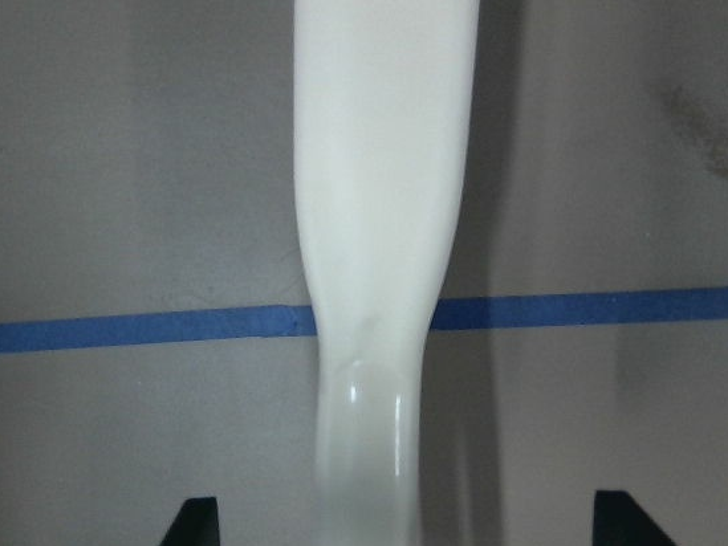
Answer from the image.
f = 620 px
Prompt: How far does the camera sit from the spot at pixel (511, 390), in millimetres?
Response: 194 millimeters.

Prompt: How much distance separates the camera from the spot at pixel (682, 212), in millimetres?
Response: 184 millimeters.

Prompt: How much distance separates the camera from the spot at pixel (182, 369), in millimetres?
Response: 196 millimeters.

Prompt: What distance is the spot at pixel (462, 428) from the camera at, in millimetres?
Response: 196 millimeters.

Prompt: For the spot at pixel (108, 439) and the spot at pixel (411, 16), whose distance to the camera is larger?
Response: The spot at pixel (108, 439).

